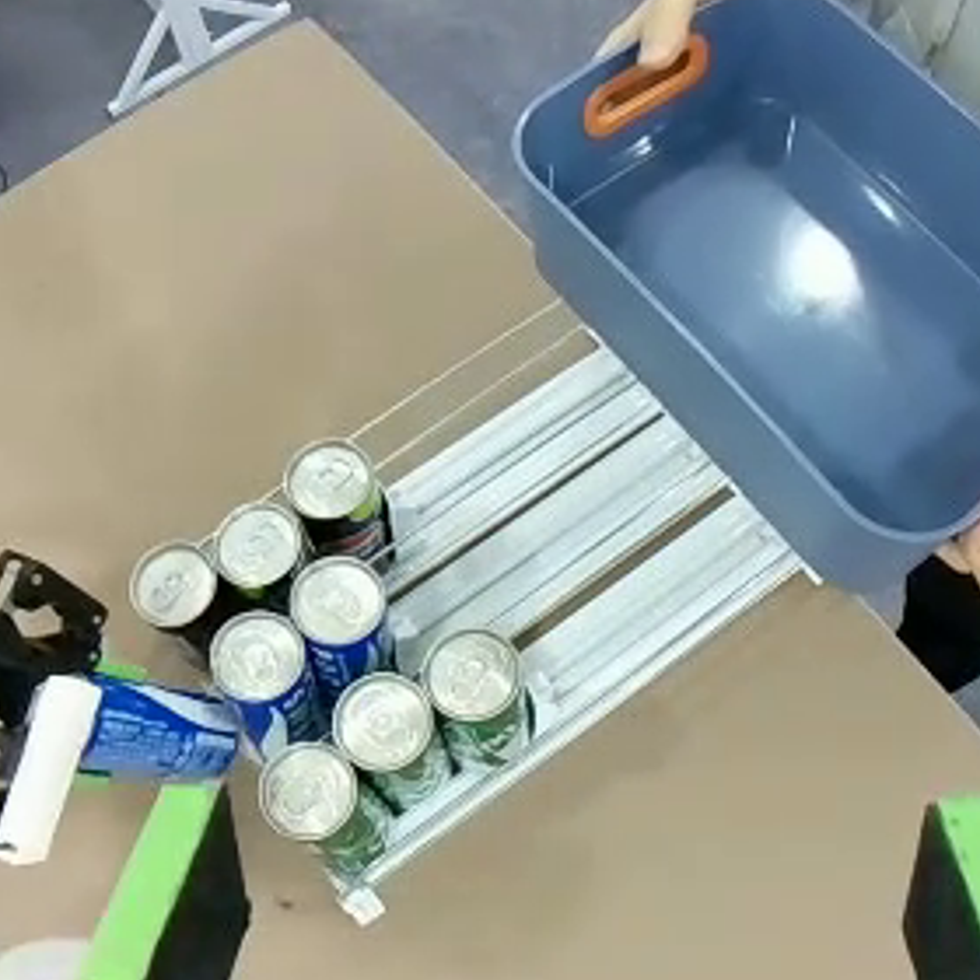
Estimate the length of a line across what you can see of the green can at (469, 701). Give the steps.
Actual span: about 4.9 cm
Edge pixels: (434, 713), (523, 684)
Span in pixels = sqrt((523 - 434)^2 + (713 - 684)^2) = 94 px
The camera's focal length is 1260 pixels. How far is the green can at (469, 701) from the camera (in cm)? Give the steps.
Distance from the camera = focal length * actual span / span in pixels = 1260 * 4.9 / 94 = 65.7 cm
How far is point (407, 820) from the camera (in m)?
0.740
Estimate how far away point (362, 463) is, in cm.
72.2
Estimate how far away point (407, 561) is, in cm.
82.1
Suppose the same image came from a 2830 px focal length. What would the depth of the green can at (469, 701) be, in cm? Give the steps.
Distance from the camera = focal length * actual span / span in pixels = 2830 * 4.9 / 94 = 147.5 cm
